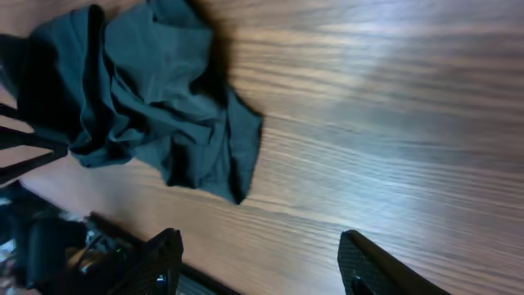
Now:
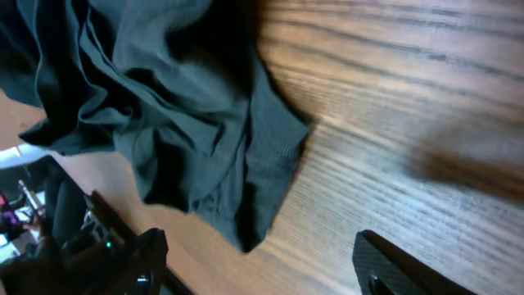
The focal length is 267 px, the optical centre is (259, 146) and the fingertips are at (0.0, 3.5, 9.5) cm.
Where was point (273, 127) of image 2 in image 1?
[242, 122]
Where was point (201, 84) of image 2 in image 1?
[200, 105]
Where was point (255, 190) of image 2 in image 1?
[237, 162]
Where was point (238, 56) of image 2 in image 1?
[217, 87]
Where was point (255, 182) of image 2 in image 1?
[236, 156]
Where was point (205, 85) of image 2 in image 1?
[203, 105]
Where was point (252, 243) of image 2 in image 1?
[240, 198]
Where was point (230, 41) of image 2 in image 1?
[211, 79]
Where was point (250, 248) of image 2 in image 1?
[239, 201]
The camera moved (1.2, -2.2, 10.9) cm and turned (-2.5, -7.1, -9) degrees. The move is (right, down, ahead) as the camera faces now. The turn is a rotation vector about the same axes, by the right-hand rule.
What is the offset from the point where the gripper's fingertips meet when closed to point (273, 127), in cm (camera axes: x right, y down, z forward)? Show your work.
In image 1: (242, 122)
Lens distortion: small, but the point shifts too little to triangulate reliably
Depth ≈ 13.3 cm
Right of the camera = (x − centre x) × depth / focal length = (273 − 259) × 13.3 / 267 = 0.7 cm
Down from the camera = (y − centre y) × depth / focal length = (127 − 146) × 13.3 / 267 = -0.9 cm
From the fingertips = (right, down, depth) − fingertips = (0.7, -0.9, 13.3) − (0.0, 3.5, 9.5) = (0.7, -4.4, 3.8) cm
If I closed now, would that point be between the fingertips? no
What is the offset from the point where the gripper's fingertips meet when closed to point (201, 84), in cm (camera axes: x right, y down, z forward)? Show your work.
In image 1: (200, 105)
Lens distortion: small
Without the rotation = (200, 105) rotated by (2.5, 7.1, 9) degrees = (241, 88)
Disparity in x = 241 − 201 = 40 px
Pixels from centre = 241 − 259 = -18 px
Depth = (focal length × move right − pixels from centre × move ahead) / disparity = (267 × 1.2 − (-18) × 10.9) / 40 = (320.4 − (-196.2)) / 40 = 516.6 / 40 = 12.9 cm
Right of the camera = (x − centre x) × depth / focal length = (201 − 259) × 12.9 / 267 = -2.8 cm
Down from the camera = (y − centre y) × depth / focal length = (84 − 146) × 12.9 / 267 = -3.0 cm
From the fingertips = (right, down, depth) − fingertips = (-2.8, -3.0, 12.9) − (0.0, 3.5, 9.5) = (-2.8, -6.5, 3.4) cm
If I closed now, would that point be between the fingertips? no
